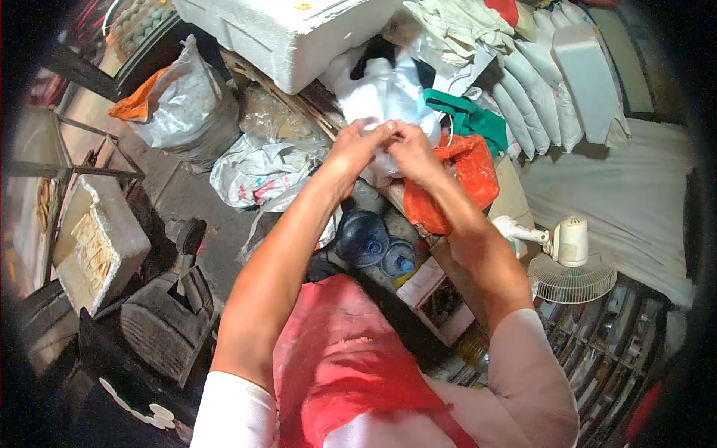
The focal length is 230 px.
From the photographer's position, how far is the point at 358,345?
0.390 metres

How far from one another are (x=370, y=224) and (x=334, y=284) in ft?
0.989

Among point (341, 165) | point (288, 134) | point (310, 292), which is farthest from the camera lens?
point (288, 134)

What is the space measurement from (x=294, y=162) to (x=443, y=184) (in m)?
0.669

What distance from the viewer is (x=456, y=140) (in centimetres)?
51.0

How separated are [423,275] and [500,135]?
642mm

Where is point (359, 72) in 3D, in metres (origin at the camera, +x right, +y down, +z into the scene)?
(0.014, -0.319, 0.396)

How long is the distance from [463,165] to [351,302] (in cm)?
53.5

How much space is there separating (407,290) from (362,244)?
28.7 centimetres

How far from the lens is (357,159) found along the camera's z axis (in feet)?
0.952

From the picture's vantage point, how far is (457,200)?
319 mm

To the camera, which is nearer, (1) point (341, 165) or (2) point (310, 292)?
(1) point (341, 165)

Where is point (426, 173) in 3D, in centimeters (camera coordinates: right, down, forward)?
(11.1, -8.1, 32.7)

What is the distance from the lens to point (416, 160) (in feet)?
1.080

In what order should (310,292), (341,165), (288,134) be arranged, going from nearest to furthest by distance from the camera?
(341,165)
(310,292)
(288,134)

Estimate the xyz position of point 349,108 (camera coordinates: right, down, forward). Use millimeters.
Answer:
(-7, -237, 414)

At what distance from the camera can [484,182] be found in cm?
58.1

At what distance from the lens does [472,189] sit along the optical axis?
62.5 centimetres

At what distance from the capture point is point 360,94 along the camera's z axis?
399 millimetres

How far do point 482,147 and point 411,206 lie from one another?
27.3cm

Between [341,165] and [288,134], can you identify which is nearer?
[341,165]

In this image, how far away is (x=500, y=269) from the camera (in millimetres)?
289
